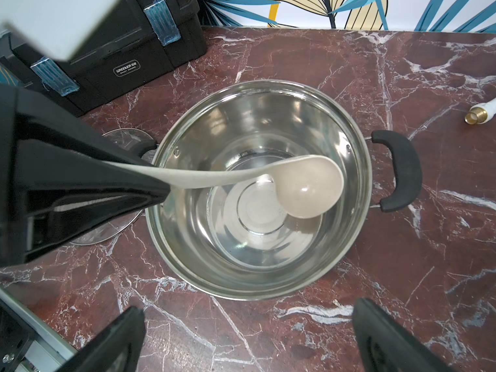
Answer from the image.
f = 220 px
(1) Does the spoon lie left or right of the jaws?
Solution: Right!
(2) What's the approach distance from the fingertips to the stainless-steel pot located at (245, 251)?
Solution: 192mm along the approach axis.
(3) Would a 400mm advance of the TCP along its approach vector fall short of the spoon? Answer yes or no.
Solution: no
(4) Work out how far left or right the stainless-steel pot is from the claw.
Solution: For the stainless-steel pot: 5mm to the left.
